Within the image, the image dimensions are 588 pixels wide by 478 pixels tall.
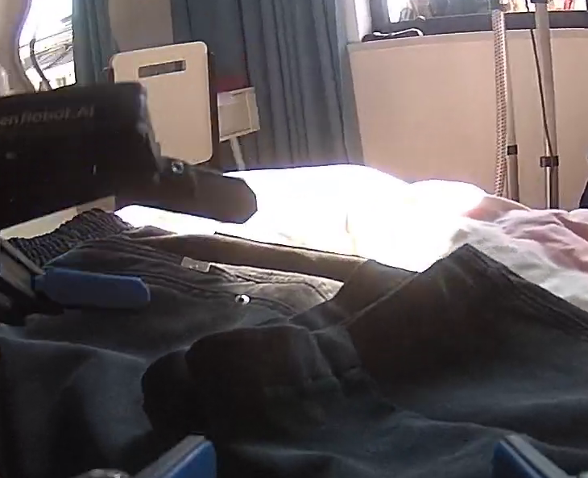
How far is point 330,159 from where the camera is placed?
6.648 feet

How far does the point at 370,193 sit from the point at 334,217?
6.8 cm

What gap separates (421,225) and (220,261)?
0.206m

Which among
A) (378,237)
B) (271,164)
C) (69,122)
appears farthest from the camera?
(271,164)

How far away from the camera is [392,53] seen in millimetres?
1876

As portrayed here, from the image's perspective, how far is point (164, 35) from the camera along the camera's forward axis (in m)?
2.200

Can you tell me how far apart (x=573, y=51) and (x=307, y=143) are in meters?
0.934

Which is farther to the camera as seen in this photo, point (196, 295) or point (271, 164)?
point (271, 164)

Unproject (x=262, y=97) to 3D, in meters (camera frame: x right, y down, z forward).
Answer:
(-0.117, -0.500, 2.091)

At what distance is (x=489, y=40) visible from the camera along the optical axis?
1694 millimetres

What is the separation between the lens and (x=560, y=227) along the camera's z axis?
0.542 metres

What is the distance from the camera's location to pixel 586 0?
160.8cm

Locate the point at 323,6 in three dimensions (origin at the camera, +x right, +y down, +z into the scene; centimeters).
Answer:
(8.4, -77.4, 188.9)

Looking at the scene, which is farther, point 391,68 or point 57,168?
point 391,68

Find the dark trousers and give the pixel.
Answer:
(527, 364)

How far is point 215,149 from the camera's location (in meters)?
1.692

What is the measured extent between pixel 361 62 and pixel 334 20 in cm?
16.7

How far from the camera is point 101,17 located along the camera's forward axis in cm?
187.3
